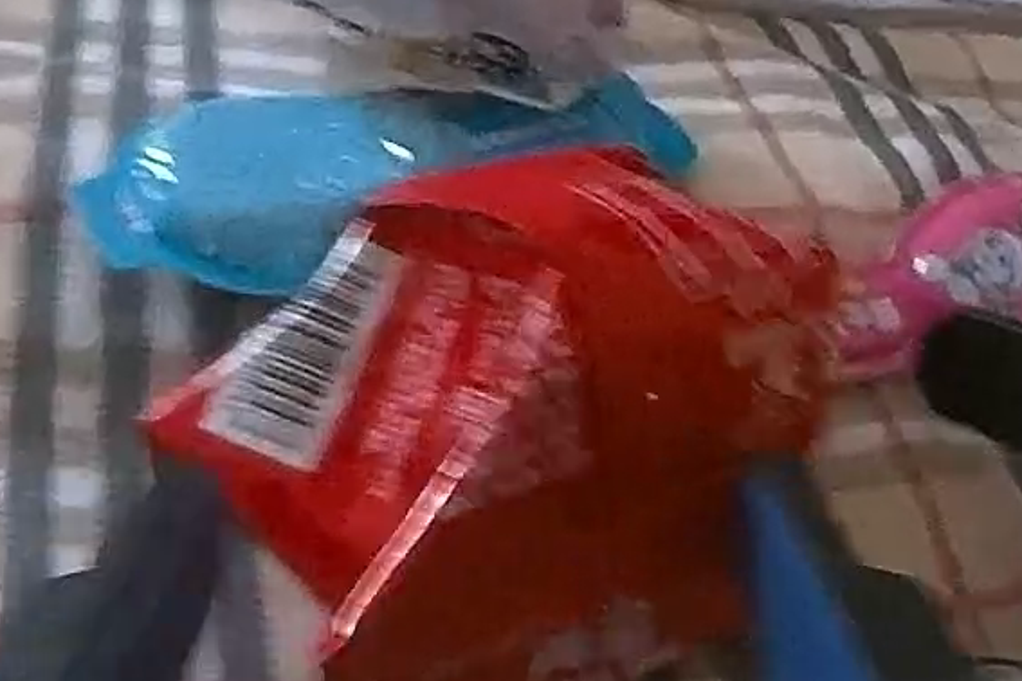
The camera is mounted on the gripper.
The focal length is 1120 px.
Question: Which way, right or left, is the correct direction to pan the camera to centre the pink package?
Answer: right

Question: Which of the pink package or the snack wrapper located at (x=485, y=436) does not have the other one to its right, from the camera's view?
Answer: the pink package

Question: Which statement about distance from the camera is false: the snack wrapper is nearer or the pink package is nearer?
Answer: the pink package is nearer

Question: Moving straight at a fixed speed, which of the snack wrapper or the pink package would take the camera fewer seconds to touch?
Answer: the snack wrapper

